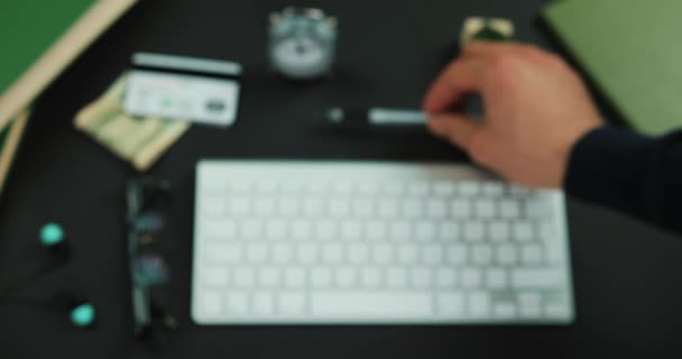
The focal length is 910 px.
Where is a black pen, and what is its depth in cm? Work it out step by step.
Position in the image: (376, 117)
Edges: (326, 116), (426, 118)
Size in the image = sqrt((426 - 326)**2 + (118 - 116)**2) = 100 px
Real size ~ 8.0 cm
Depth = focal length * real size / size in the image = 910 * 8.0 / 100 = 72.8 cm
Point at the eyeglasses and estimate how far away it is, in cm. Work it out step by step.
Position in the image: (144, 254)
Edges: (144, 177), (148, 339)
Size in the image = sqrt((148 - 144)**2 + (339 - 177)**2) = 162 px
Real size ~ 12.2 cm
Depth = focal length * real size / size in the image = 910 * 12.2 / 162 = 68.5 cm
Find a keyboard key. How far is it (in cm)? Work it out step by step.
Position in the image: (370, 304)
Edges: (311, 304), (431, 304)
Size in the image = 431 - 311 = 120 px
Real size ~ 8.9 cm
Depth = focal length * real size / size in the image = 910 * 8.9 / 120 = 67.5 cm
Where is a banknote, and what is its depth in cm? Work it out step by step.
Position in the image: (128, 128)
Edges: (84, 108), (169, 147)
Size in the image = sqrt((169 - 84)**2 + (147 - 108)**2) = 94 px
Real size ~ 7.3 cm
Depth = focal length * real size / size in the image = 910 * 7.3 / 94 = 70.7 cm
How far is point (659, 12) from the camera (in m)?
0.71
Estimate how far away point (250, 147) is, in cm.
71.3
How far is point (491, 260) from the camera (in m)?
0.68
